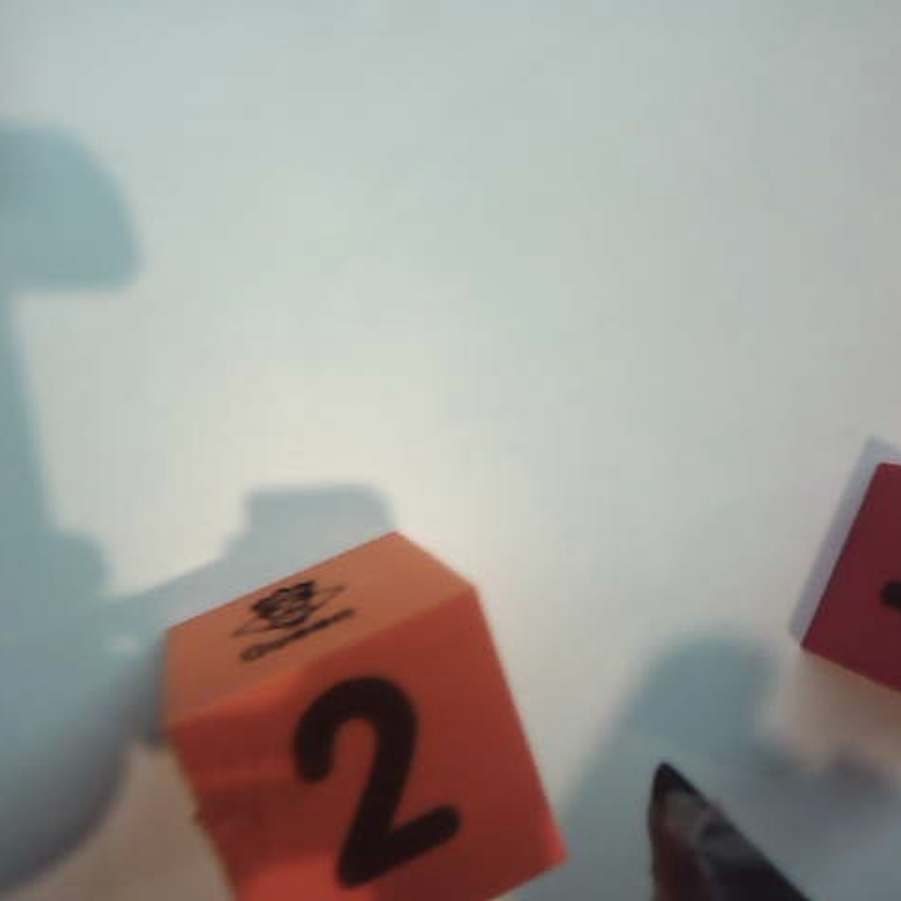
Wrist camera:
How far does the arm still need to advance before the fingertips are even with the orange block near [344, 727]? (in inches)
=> That'd be 1.2 in.
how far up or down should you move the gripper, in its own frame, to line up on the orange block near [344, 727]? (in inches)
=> It's 0.8 in down in the gripper's frame.
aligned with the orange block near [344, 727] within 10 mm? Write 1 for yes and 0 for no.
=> 0
